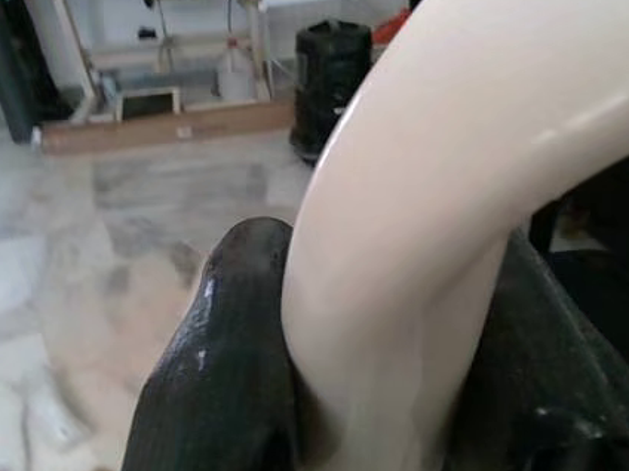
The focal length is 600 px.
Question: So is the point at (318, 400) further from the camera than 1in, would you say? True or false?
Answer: True.

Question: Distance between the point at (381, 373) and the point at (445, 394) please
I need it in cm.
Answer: 0.9cm.

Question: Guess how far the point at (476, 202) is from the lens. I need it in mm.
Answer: 84mm.

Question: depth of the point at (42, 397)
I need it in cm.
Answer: 115.8cm.

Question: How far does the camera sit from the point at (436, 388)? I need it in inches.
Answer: 2.6in.

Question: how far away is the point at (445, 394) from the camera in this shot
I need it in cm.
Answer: 6.7cm.

